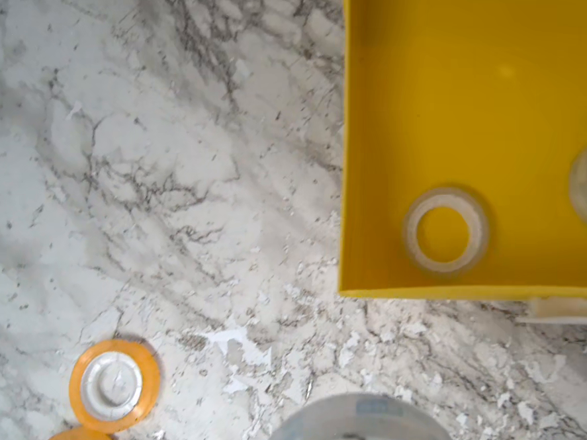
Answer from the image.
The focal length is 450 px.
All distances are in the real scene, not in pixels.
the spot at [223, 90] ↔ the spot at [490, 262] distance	217 mm
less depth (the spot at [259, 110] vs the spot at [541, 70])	The spot at [541, 70]
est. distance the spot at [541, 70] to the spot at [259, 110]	182 mm
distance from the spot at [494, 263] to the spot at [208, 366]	186 mm
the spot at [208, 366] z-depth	290 mm
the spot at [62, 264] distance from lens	321 mm
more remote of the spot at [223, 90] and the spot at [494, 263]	The spot at [223, 90]
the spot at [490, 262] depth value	207 mm
